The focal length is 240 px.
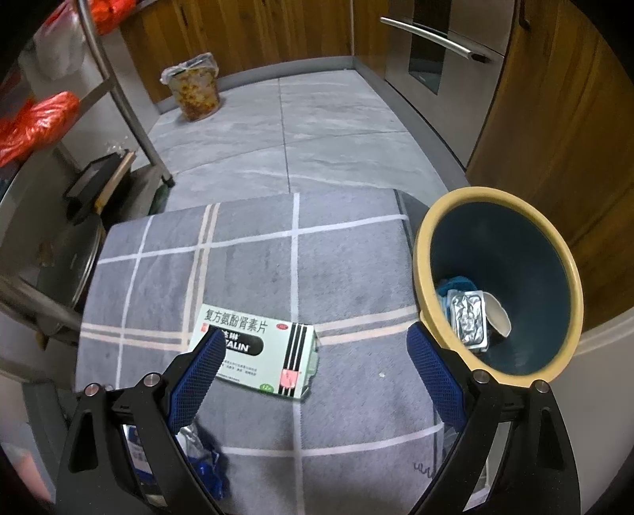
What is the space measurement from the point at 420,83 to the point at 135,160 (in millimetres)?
1234

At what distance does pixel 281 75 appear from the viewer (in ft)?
3.56

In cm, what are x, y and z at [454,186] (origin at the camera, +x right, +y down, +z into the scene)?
(37.2, -20.4, 56.7)

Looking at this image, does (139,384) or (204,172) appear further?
(204,172)

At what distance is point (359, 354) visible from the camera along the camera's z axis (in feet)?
0.72

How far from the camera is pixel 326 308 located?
247 mm

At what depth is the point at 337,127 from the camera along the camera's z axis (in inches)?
30.74

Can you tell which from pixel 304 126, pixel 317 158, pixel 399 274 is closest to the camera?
pixel 399 274

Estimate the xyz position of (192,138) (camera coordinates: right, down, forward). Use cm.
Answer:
(-54.7, -53.8, 86.2)

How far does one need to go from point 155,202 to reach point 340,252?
2.401ft

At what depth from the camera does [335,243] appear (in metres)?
0.28

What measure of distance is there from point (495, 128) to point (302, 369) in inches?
21.07

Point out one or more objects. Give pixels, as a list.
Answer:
- metal rack [131, 111]
- handle [436, 38]

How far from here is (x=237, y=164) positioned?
0.72 metres

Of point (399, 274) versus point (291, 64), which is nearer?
point (399, 274)

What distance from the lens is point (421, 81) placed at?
0.54 meters

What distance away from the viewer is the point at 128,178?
587 mm

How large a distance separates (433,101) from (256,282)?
0.67m
